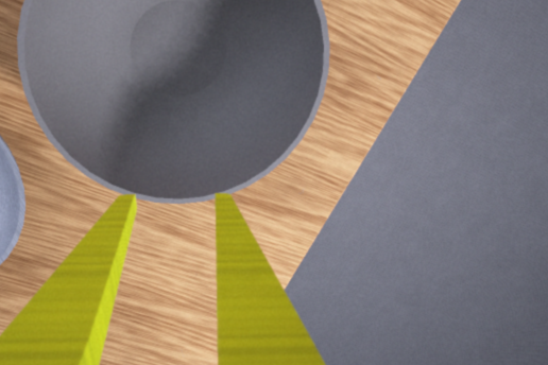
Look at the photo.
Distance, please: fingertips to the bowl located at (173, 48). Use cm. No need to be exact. 15 cm
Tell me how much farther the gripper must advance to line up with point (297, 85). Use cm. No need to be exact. 12 cm
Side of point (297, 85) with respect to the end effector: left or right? Right
